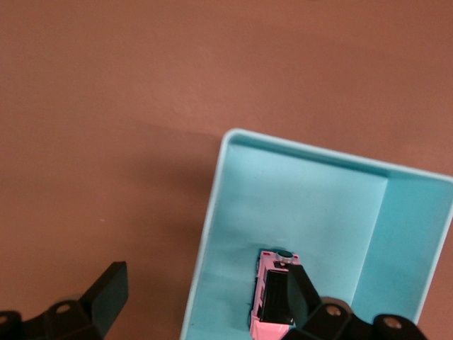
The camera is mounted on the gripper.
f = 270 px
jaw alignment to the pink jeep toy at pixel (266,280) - right by 57mm / down by 87mm
